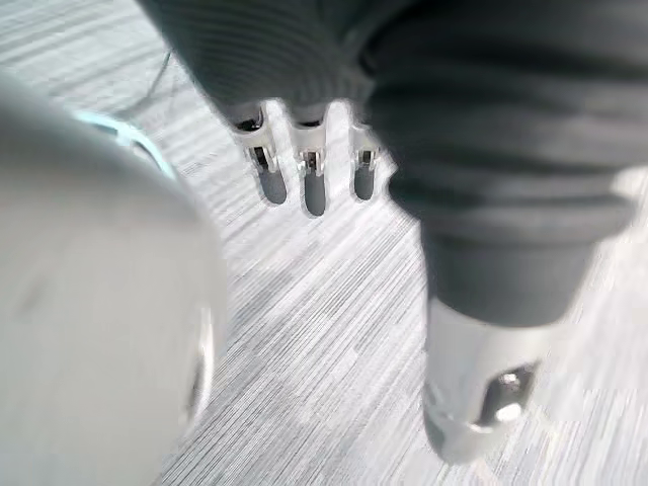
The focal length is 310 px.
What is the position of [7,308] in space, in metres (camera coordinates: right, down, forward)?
(-0.152, 0.026, 0.141)

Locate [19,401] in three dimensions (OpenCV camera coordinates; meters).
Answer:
(-0.152, 0.072, 0.145)

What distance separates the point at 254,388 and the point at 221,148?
0.44m

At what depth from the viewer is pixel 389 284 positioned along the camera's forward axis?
0.72 m

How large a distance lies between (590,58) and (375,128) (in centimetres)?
4.1

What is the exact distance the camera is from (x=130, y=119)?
1.601ft

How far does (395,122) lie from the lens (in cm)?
6.7

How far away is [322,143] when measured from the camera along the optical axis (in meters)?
0.16

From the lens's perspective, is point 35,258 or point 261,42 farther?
point 35,258

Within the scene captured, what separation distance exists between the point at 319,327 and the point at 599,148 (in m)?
0.59

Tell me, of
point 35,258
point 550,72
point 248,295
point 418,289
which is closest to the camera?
point 550,72

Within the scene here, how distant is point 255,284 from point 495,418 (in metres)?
0.52

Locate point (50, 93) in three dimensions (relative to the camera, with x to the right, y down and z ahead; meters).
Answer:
(-0.412, -0.232, 0.441)

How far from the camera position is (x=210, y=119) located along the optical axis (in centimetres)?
55.0

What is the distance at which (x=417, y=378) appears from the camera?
74.3cm

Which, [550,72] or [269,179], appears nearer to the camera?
[550,72]

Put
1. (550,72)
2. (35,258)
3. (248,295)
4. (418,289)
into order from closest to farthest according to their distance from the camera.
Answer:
(550,72), (35,258), (248,295), (418,289)

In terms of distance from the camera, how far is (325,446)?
60.4 cm

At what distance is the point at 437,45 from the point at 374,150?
0.09 metres

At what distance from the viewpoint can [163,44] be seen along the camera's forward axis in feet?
1.72

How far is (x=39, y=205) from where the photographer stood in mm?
146

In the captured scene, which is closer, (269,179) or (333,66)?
(333,66)

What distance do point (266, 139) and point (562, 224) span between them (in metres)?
0.11
